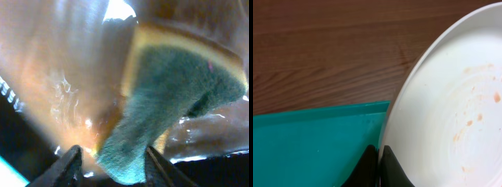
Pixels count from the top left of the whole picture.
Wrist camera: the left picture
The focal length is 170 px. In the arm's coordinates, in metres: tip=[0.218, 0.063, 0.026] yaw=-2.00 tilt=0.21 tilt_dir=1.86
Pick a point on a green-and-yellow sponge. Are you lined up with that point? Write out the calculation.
Green-and-yellow sponge: at (175, 99)
Where the gripper would land: (119, 115)
Offset right in the picture ≈ 0.029 m
Offset up in the picture ≈ 0.032 m
Picture right, in the arm's axes = (cos(yaw), sin(yaw)) = (cos(-2.00), sin(-2.00)) = (-0.416, -0.909)
Picture up, in the arm's axes = (-sin(yaw), cos(yaw)) = (0.909, -0.416)
Move = offset right * picture right + offset up * picture up = 0.029 * (-0.416, -0.909) + 0.032 * (0.909, -0.416) = (0.017, -0.040) m
New position = tip + move = (0.218, 0.063) + (0.017, -0.040) = (0.235, 0.023) m
Distance to move = sqrt(0.017^2 + (-0.040)^2) = 0.043 m
Lined up (within 0.02 m)? 0.043 >= 0.02, so no
